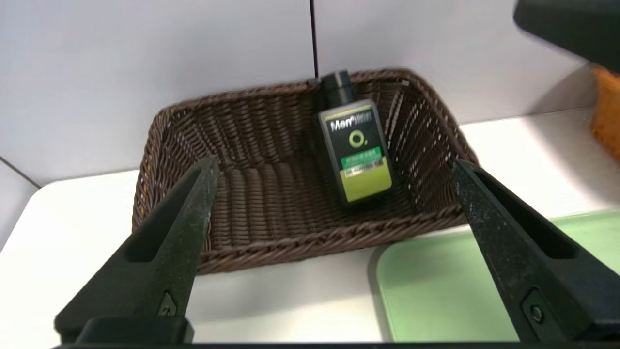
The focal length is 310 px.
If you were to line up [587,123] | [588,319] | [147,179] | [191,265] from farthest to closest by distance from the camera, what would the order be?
[587,123]
[147,179]
[191,265]
[588,319]

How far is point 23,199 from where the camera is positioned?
1.352 feet

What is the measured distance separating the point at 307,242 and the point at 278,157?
18.5 centimetres

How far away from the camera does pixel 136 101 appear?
351 mm

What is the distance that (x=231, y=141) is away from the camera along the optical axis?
0.38 metres

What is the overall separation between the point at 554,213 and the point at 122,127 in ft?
1.68

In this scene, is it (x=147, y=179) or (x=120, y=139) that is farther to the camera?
(x=120, y=139)

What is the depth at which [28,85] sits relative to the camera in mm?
321

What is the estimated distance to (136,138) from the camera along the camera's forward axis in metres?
0.39

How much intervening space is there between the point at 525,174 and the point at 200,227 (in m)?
0.41

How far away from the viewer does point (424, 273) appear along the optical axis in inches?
12.25

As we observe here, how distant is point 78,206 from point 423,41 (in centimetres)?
46.8

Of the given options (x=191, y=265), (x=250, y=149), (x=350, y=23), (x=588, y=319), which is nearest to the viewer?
(x=588, y=319)

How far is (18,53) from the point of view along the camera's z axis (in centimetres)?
29.5

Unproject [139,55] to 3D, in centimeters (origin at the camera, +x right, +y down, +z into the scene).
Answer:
(-17.0, -12.1, 31.0)

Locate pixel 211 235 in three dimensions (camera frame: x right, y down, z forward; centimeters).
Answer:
(-10.7, 6.5, 34.2)

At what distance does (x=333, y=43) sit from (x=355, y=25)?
0.03 m

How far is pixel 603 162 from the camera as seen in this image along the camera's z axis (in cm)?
38.2

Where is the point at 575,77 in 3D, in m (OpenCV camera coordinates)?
(0.342, -0.127, 0.396)

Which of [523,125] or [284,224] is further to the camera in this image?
[523,125]

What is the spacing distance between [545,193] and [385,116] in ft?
0.68

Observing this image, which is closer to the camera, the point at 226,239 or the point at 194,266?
the point at 194,266

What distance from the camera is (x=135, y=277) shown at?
70 mm
